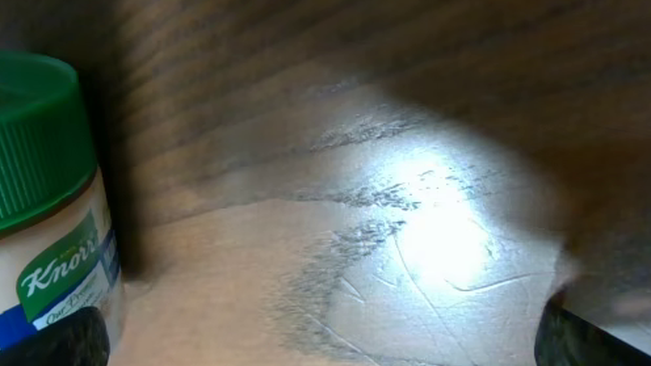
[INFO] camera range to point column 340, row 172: 9.8 cm
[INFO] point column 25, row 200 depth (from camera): 8.2 cm
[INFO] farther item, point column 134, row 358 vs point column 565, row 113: point column 134, row 358
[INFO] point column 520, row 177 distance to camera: 8.4 cm
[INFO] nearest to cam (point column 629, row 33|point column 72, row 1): point column 629, row 33
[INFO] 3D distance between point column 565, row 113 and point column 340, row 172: 4.6 cm
